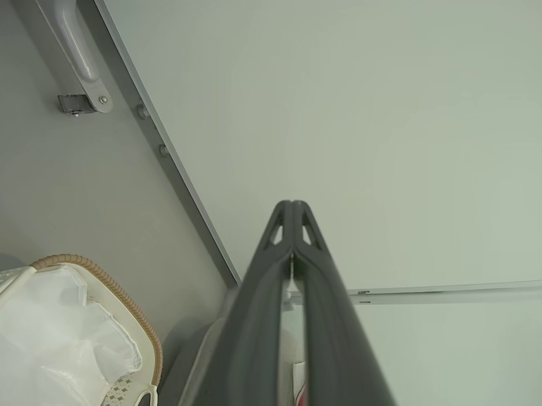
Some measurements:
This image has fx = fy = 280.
Estimate the true distance between the spot at <327, 184> and the spot at <352, 37>.
[A] 323 mm [B] 468 mm
Answer: [A] 323 mm
Which is closer to the camera if you compare the spot at <446, 199> and the spot at <352, 37>?
[A] the spot at <446, 199> [B] the spot at <352, 37>
Answer: [B] the spot at <352, 37>
Tell me the distance from the camera to the spot at <469, 165>.
[A] 384 mm [B] 545 mm
Answer: [B] 545 mm
camera distance: the spot at <473, 114> less than the spot at <327, 184>?
[A] Yes [B] No
Answer: [A] Yes
checking depth order, the spot at <436, 199> or the spot at <457, 300> nearer the camera?
[A] the spot at <436, 199> [B] the spot at <457, 300>
Answer: [A] the spot at <436, 199>
How far apart, point to point, are the spot at <469, 165> and the spot at <457, 300>?
[A] 147 mm [B] 795 mm [C] 258 mm [D] 453 mm
Answer: [D] 453 mm
